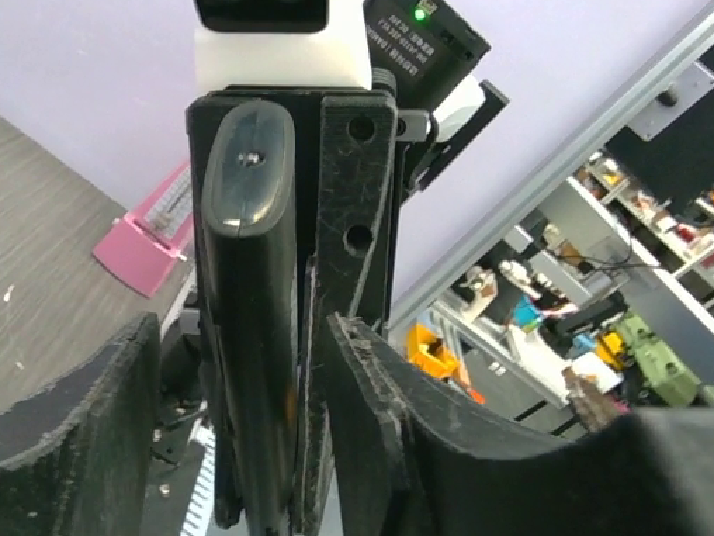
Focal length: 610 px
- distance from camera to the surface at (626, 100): 805 mm.
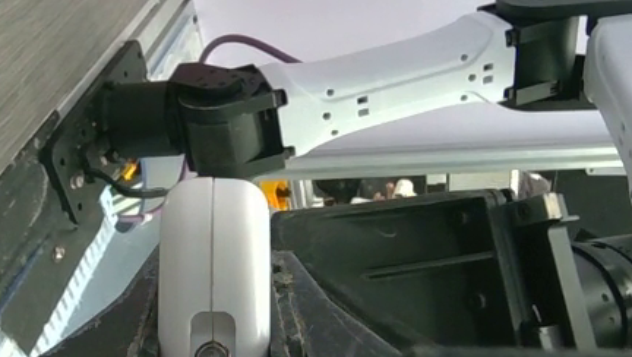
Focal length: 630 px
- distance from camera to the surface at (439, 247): 233 mm.
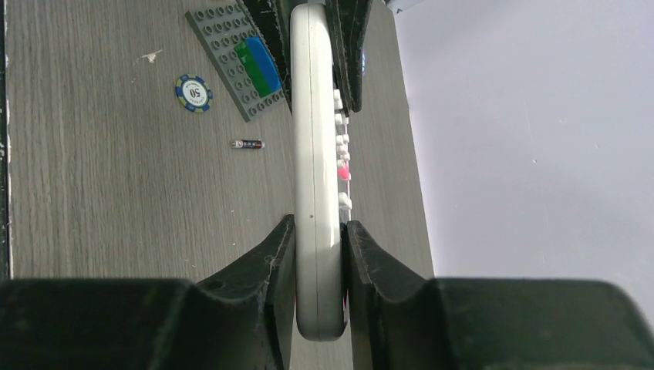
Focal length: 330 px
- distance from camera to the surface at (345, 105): 147 mm.
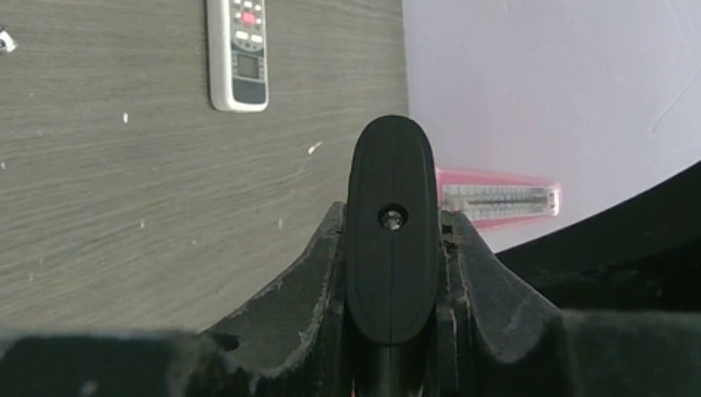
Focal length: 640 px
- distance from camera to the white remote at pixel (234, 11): 438 mm.
